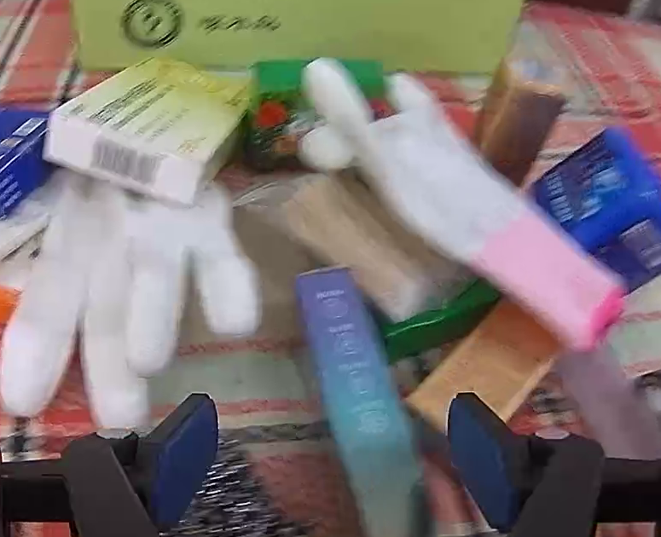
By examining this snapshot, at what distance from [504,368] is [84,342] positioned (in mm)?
149

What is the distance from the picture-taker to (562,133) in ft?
1.255

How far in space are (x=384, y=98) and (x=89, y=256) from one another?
147mm

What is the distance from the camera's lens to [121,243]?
0.235 metres

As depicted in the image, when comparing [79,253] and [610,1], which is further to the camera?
[610,1]

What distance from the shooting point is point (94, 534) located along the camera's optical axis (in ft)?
0.233

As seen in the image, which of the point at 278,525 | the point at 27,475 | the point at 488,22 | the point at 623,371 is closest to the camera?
the point at 27,475

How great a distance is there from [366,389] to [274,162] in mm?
148

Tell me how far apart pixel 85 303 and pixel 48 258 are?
0.024 m

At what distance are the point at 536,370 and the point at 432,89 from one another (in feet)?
0.746

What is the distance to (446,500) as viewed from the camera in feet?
0.679

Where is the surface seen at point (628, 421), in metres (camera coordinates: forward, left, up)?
(0.237, -0.123, -0.064)

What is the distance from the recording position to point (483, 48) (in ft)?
1.271

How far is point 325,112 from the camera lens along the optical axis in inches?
9.46

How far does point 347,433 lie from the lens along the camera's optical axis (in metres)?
0.181

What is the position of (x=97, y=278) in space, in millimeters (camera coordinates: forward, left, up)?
(227, 87, -4)

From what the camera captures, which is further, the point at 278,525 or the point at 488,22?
the point at 488,22

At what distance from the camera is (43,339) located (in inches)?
8.19

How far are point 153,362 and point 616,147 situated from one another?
8.38 inches

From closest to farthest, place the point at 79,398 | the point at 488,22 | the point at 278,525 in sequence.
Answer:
the point at 278,525 < the point at 79,398 < the point at 488,22

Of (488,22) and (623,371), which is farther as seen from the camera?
(488,22)

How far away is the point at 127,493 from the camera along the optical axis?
0.082 metres

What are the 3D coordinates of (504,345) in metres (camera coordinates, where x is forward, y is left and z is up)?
(0.223, -0.063, -0.028)
